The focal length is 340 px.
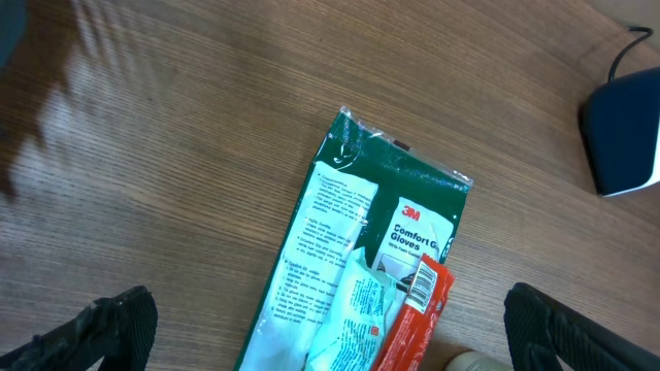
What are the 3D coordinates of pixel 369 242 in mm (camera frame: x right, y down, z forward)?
(29, 43, 253)

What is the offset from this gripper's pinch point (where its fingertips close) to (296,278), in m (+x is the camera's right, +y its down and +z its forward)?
(-0.023, 0.030, 0.136)

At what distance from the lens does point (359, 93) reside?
0.935ft

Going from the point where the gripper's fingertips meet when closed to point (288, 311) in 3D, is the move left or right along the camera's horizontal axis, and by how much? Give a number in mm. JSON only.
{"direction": "left", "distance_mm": 28}

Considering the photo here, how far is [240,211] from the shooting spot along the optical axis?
0.241m

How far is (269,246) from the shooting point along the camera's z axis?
0.244m

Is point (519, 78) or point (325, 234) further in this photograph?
point (519, 78)

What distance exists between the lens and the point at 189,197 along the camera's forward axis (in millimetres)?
231

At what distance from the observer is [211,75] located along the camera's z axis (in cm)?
24.6

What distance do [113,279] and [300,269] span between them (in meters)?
0.119

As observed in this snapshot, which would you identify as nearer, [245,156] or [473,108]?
[245,156]

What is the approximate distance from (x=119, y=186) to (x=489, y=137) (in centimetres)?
31.7

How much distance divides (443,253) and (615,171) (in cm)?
21.8

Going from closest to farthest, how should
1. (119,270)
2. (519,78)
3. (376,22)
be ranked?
(119,270) < (376,22) < (519,78)

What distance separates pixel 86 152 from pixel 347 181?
176mm

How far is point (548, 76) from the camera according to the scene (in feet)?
1.194

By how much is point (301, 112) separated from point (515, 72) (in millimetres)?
240

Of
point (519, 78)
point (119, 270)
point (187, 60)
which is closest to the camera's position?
point (119, 270)

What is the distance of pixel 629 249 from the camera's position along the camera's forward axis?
37.3 centimetres

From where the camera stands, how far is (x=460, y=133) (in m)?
0.315

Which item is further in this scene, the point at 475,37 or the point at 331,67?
the point at 475,37

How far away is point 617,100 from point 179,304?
428mm

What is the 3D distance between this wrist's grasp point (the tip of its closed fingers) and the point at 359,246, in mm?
157

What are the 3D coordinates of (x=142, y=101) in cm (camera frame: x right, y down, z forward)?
(-13.0, -5.8, 22.9)

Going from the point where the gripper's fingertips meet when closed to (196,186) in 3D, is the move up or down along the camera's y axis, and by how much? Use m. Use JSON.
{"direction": "up", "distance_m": 0.034}

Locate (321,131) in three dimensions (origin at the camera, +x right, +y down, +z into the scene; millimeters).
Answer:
(-8, -44, 269)

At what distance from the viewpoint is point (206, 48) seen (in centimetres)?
24.8
